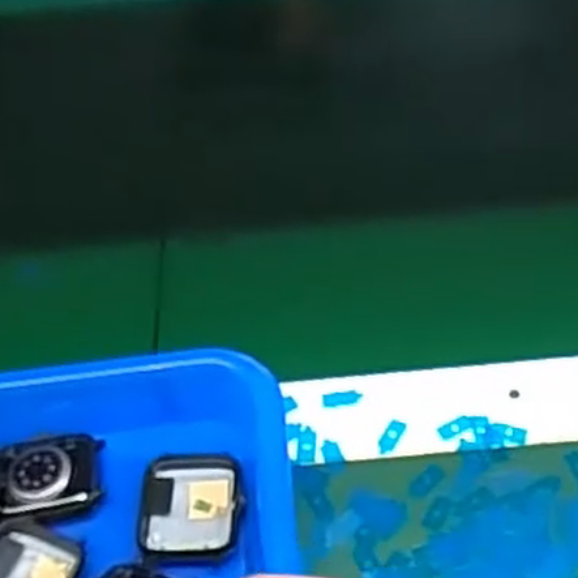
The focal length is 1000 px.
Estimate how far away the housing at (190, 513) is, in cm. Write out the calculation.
Opposite edges: (139, 507), (243, 507)
Real size ≈ 3.9 cm
Apparent size = 243 − 139 = 104 px
Distance = focal length × real size ÷ apparent size = 1000 × 3.9 ÷ 104 = 37.5 cm
